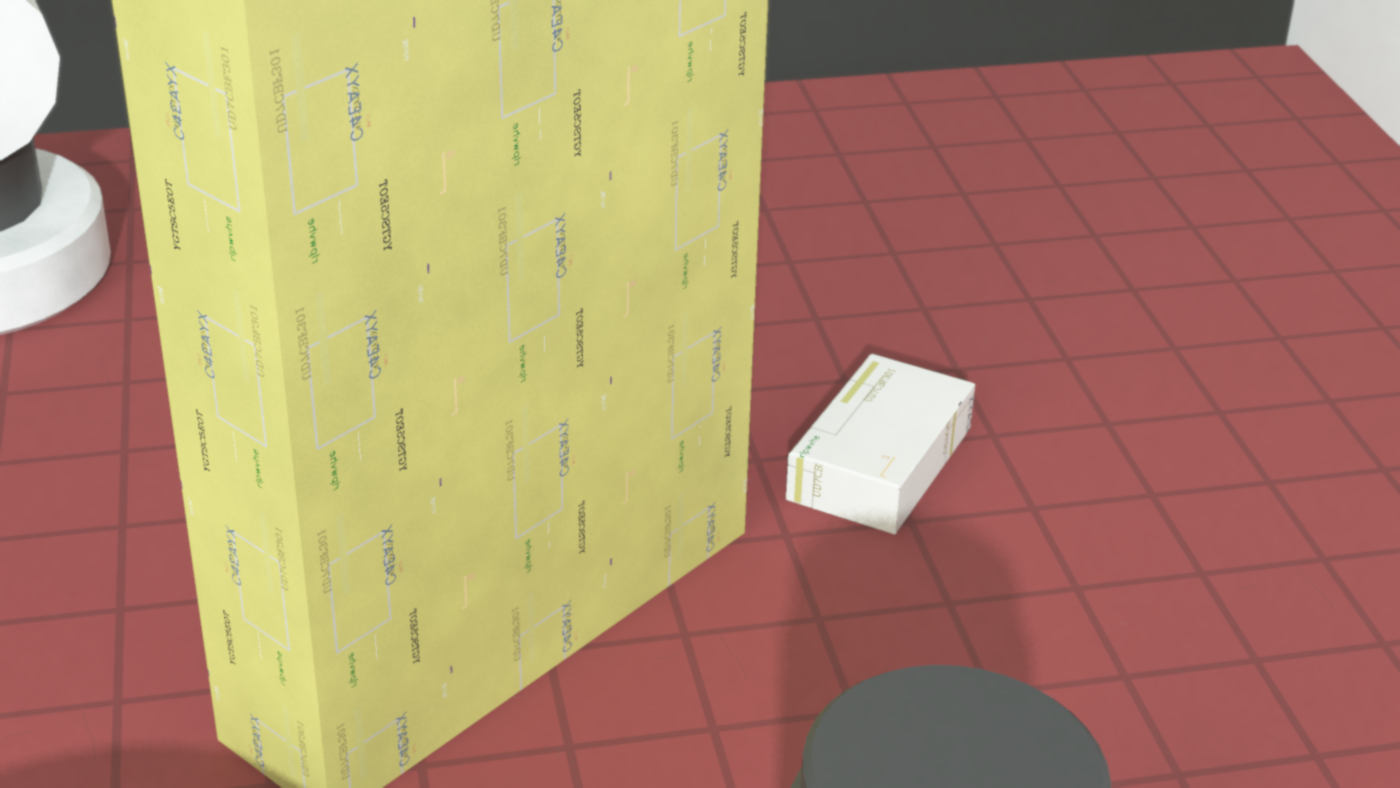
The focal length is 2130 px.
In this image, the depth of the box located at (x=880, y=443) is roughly 0.789 metres.
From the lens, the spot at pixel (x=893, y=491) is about 0.769 metres away.
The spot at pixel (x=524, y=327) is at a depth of 0.631 metres.
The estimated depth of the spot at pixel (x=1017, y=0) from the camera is 3.095 metres.
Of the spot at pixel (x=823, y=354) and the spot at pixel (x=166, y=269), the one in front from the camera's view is the spot at pixel (x=166, y=269).
